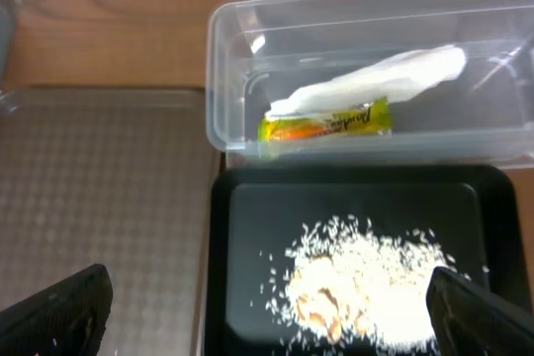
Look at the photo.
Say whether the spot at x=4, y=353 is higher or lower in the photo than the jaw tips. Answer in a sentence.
In the photo, the spot at x=4, y=353 appears lower than the jaw tips.
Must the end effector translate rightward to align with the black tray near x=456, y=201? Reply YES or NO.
YES
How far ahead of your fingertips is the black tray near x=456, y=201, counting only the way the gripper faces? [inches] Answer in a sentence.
For the fingertips to be even with the black tray near x=456, y=201, the arm must advance 8.1 inches.
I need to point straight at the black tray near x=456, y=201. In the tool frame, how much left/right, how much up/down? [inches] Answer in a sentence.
Aligning the claw with the black tray near x=456, y=201 in the tool frame takes 7.4 inches right and 3.2 inches down.
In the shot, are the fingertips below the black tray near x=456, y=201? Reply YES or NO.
YES.
